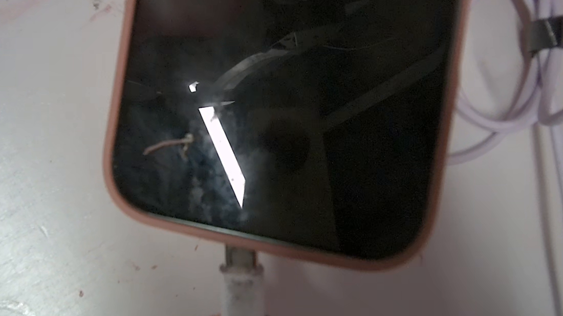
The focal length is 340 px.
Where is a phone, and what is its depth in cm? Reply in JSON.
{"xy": [284, 89], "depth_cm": 7.4}
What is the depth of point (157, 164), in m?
0.074
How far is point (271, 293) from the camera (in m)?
0.135
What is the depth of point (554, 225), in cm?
17.3
